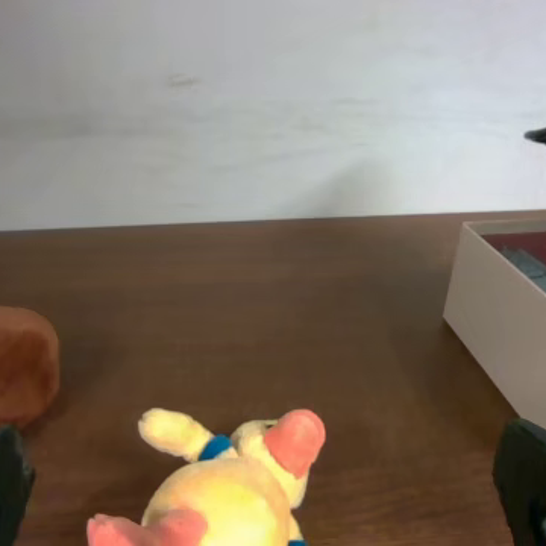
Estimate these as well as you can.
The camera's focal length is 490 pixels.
How deep is the plush @ (223, 502) relative to the fingertips, in the gripper's pointing direction? Answer: 0.070 metres.
Is the plush @ (223, 502) rightward of where the gripper currently is? Reply YES or NO. Answer: NO.
In the camera on the hand, the plush @ (223, 502) is how much up or down from the gripper center line? Answer: Down by 0.103 metres.
